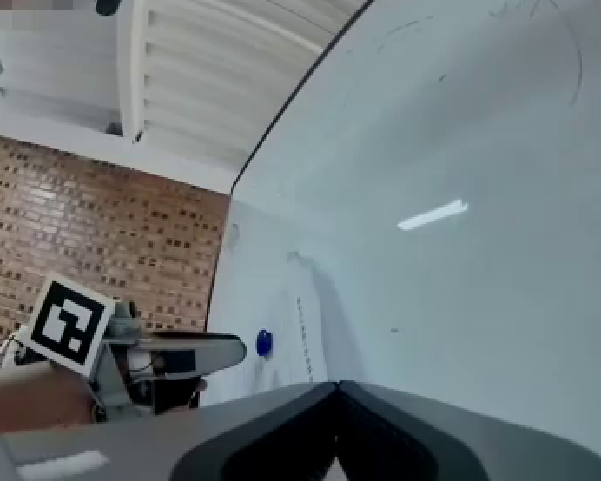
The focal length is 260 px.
depth of the point at (162,188)
Report lengths in mm.
1957 millimetres.
The point seen at (301,316) is how far from the point at (370,134)? Report lengths in mm.
169 millimetres.
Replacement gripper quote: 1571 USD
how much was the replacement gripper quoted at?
It was quoted at 1571 USD.
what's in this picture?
A wrist or hand-held gripper camera view of a whiteboard with a brick wall to the left and a second device carrying a square marker.
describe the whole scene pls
A large, glossy whiteboard fills most of the right side, with a few faint marks and a light reflection on it. On the left there's a brick wall under a white ceiling, and a grey device with a marker tag is held near the board. Dark gripper fingers show at the bottom edge.
Which is closer: the magnet seen at (261,341), the point seen at (301,316)?
The point seen at (301,316).
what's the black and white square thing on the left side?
It's a fiducial marker tag with a white border.
